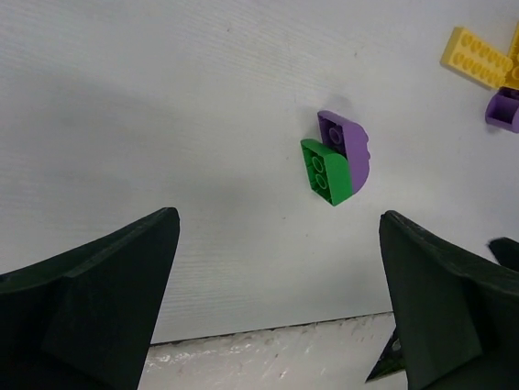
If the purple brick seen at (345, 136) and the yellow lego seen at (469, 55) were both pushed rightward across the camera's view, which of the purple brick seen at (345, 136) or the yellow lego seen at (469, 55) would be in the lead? the yellow lego
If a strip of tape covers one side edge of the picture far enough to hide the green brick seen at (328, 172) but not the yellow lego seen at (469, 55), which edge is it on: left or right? left
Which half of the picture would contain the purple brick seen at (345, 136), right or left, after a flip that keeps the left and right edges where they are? right
